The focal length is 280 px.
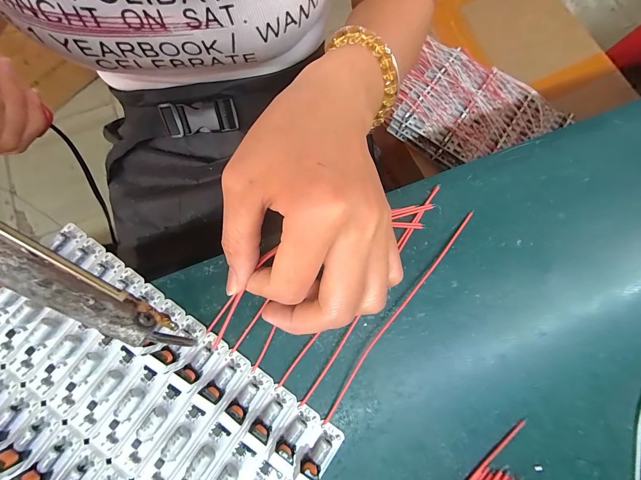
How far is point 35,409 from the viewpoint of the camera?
0.146 meters

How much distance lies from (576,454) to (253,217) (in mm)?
203

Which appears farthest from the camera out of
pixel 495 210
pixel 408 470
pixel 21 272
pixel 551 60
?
pixel 551 60

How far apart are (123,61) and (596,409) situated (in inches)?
14.57

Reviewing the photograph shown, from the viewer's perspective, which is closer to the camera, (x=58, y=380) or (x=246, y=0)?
(x=58, y=380)

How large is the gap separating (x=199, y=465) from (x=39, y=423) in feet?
0.280

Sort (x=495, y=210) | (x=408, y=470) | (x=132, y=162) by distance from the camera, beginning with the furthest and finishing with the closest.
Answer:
(x=132, y=162), (x=495, y=210), (x=408, y=470)

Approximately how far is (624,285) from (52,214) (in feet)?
4.413

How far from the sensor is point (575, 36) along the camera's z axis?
57.7cm

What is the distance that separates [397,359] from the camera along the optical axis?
15.4cm

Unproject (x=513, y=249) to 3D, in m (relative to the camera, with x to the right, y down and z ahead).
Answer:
(0.113, 0.006, 0.166)

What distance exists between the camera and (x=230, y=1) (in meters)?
0.177

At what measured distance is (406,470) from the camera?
143 millimetres

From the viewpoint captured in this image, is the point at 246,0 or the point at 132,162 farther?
the point at 132,162

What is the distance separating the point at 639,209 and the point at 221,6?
0.283m

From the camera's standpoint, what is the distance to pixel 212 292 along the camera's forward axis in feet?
0.523

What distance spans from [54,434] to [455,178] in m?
0.256

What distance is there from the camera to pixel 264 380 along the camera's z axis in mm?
150

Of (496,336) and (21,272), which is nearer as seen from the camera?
(21,272)

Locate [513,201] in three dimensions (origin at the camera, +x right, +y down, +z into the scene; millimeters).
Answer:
(117, -24, 173)

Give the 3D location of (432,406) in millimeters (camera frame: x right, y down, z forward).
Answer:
(59, 88, 150)

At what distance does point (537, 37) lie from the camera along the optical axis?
0.648 m

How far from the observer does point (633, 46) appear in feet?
3.732
